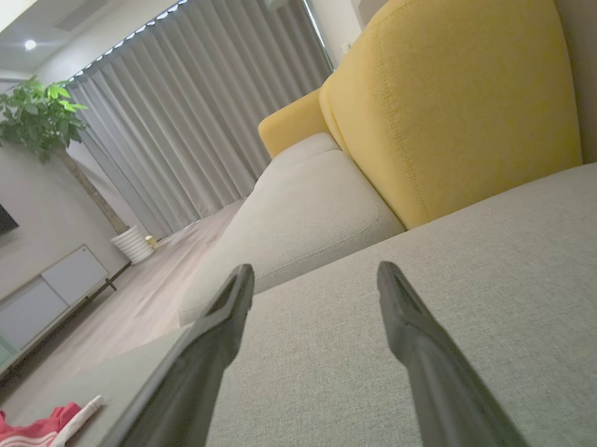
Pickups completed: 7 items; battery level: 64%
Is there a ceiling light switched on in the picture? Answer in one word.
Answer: Yes
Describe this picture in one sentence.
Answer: Two dark gripper fingers reach over a grey sofa with yellow back sections in a room with long curtains, a potted plant and a low cabinet.
Which is farther out, the plant at column 37, row 117 or the spot at pixel column 337, row 102?
Answer: Ranking the plant at column 37, row 117 and the spot at pixel column 337, row 102 by depth, the farther comes out as the plant at column 37, row 117.
Give the 3D distance separating the spot at pixel column 107, row 106 and the spot at pixel column 342, row 159. No need to be exact.
Answer: Taking depth into account, the spot at pixel column 107, row 106 and the spot at pixel column 342, row 159 are 12 feet apart.
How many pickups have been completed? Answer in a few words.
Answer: 7 items
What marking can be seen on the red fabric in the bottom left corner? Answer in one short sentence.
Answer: It has white stripes.
How far is the spot at pixel column 342, row 159 from where the picture was taken? No need to be exact.
Answer: The spot at pixel column 342, row 159 has a depth from the camera of 4 feet.
Say how far the garment at column 41, row 429 is from the plant at column 37, row 117. No need to be exact.
Answer: The 3D distance between the garment at column 41, row 429 and the plant at column 37, row 117 comes to 11 feet.
